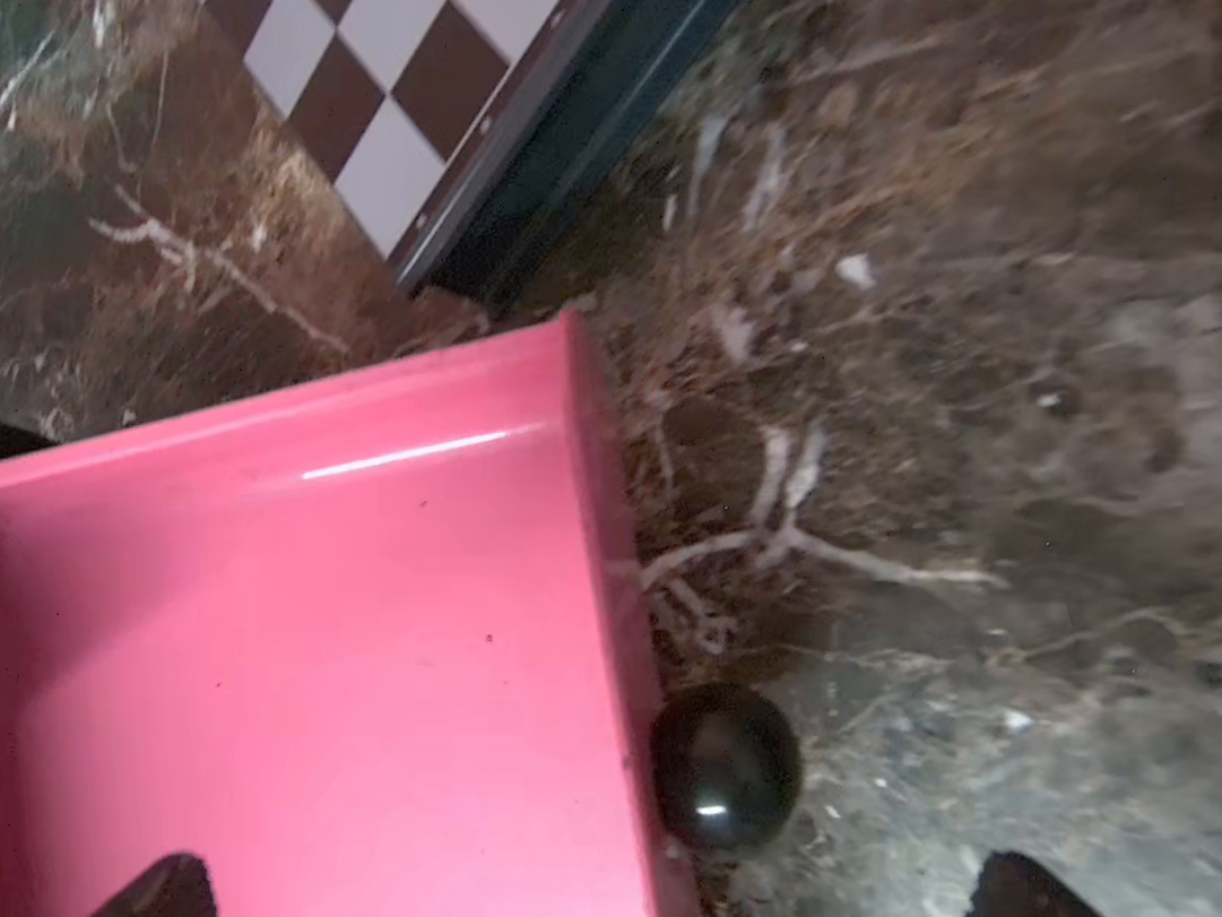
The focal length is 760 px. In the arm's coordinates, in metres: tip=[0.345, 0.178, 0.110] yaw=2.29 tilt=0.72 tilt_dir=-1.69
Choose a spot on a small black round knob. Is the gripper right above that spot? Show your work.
Small black round knob: at (727, 745)
Where the gripper would land: (731, 768)
Offset right in the picture ≈ -0.001 m
Offset up in the picture ≈ 0.003 m
Picture right, in the arm's axes = (cos(yaw), sin(yaw)) = (cos(2.29), sin(2.29)) = (-0.659, 0.752)
Picture up, in the arm's axes = (-sin(yaw), cos(yaw)) = (-0.752, -0.659)
Move = offset right × picture right + offset up × picture up = -0.001 × (-0.659, 0.752) + 0.003 × (-0.752, -0.659) = (-0.002, -0.003) m
Goal = tip + move = (0.345, 0.178) + (-0.002, -0.003) = (0.343, 0.175) m
Length of the move = √((-0.002)² + (-0.003)²) = 0.004 m
Lined up (within 0.02 m)? 0.004 < 0.02, so yes
